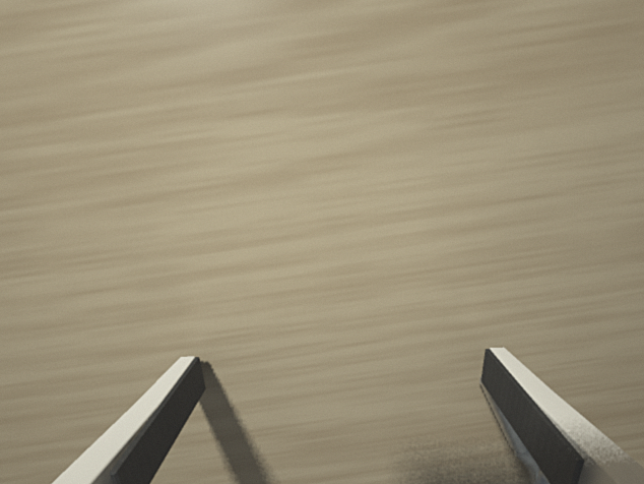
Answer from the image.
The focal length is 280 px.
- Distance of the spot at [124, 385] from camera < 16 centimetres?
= Yes
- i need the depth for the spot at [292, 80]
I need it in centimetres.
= 7.5
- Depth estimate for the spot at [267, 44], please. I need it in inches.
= 2.9
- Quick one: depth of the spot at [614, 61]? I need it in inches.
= 2.8
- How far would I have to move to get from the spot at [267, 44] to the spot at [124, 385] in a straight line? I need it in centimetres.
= 11.1
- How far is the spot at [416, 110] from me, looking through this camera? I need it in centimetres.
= 7.6
